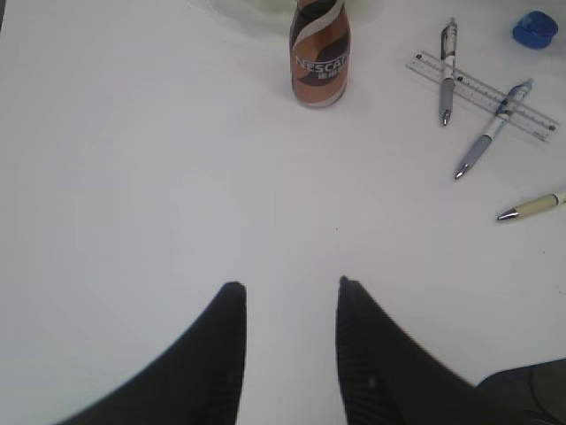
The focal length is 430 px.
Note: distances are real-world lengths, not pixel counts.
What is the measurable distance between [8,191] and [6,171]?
0.082 feet

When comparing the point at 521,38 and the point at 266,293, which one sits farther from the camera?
the point at 521,38

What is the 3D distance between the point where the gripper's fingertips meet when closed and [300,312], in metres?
0.26

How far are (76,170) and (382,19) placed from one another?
37.9 cm

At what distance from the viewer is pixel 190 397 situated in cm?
6.8

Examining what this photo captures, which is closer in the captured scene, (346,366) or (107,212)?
(346,366)

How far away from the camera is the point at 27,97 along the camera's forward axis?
49.1 centimetres

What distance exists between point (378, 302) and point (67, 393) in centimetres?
26.4

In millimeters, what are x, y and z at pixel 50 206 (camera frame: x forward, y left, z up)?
(429, 228, -8)

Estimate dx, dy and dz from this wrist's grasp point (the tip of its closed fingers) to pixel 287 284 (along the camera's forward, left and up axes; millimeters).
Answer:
(262, -1, -44)

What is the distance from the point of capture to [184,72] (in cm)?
49.5

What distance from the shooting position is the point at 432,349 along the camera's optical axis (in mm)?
353

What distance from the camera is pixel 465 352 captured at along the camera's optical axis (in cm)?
35.1

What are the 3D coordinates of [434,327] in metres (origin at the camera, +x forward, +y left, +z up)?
(0.360, -0.124, -0.106)

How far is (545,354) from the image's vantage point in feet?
1.14

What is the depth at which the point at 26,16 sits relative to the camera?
0.55m

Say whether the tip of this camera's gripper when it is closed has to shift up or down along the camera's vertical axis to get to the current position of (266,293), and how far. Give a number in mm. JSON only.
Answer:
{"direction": "down", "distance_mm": 51}

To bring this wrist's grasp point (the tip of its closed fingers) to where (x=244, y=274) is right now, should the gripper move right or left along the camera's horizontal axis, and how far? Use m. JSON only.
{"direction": "left", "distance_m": 0.037}

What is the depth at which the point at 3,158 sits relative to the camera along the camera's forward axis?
0.46 m

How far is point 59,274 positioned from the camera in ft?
1.31

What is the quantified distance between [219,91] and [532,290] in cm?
35.9

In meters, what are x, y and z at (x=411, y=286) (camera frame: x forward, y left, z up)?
(0.376, -0.110, -0.076)

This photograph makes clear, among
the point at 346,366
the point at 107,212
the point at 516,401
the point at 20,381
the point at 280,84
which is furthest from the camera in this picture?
the point at 280,84

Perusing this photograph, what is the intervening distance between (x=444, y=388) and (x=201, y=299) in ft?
1.08

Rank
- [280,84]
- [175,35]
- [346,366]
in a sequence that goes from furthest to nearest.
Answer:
[175,35] > [280,84] > [346,366]

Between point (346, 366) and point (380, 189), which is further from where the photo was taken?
point (380, 189)

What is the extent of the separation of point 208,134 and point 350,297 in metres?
0.37
